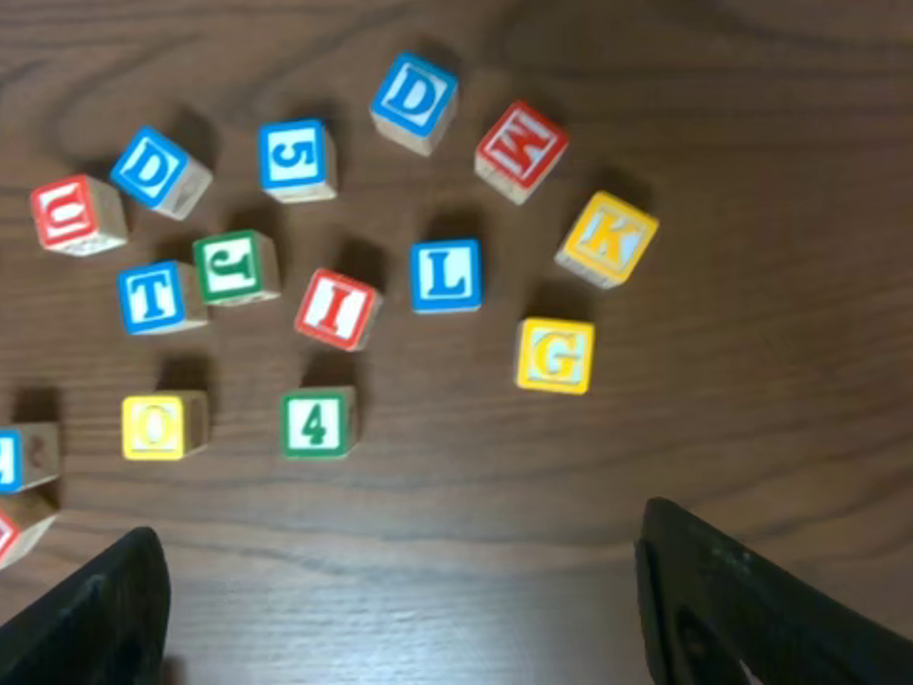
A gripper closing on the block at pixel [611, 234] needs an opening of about 30 mm.
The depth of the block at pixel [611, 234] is 265 mm.
